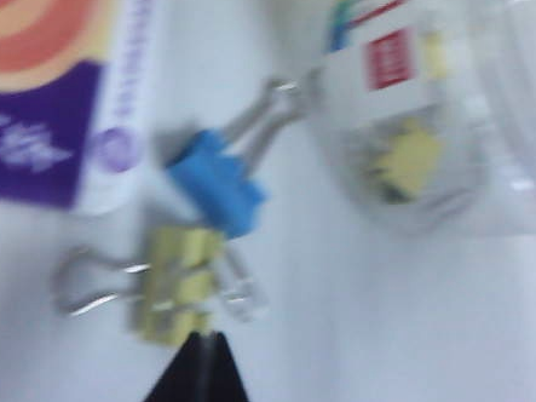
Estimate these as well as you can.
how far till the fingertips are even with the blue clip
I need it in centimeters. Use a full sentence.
Depth-wise, along the approach, the blue clip lies in front of the fingers by 4.8 cm.
